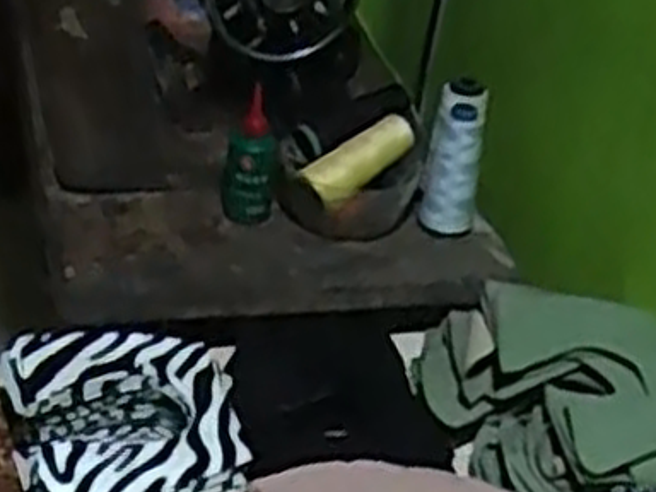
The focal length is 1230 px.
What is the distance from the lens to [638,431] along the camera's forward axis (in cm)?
75.4

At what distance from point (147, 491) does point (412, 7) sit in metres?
0.657

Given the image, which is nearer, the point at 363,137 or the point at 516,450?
the point at 516,450

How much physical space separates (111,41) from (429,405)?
2.131 ft

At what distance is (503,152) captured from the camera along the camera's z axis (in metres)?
1.169

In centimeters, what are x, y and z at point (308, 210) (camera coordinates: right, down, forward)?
(-1.7, -2.9, 100.8)

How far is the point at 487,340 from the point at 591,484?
122 mm

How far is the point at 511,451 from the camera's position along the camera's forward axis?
76.1cm

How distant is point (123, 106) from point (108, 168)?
8.6 cm

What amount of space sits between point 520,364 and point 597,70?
1.033 feet

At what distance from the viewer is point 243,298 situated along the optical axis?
973mm

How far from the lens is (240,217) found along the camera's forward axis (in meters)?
1.040

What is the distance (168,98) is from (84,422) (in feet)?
1.530

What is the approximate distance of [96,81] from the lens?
1.210 metres

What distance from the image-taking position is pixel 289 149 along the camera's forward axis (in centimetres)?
103.4

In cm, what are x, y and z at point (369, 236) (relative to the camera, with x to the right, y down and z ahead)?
(3.4, -0.8, 102.0)

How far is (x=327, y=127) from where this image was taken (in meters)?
1.032

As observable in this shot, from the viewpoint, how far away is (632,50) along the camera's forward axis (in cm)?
96.1

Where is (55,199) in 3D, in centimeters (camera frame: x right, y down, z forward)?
(-24.1, -4.1, 107.1)

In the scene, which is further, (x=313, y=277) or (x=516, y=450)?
(x=313, y=277)
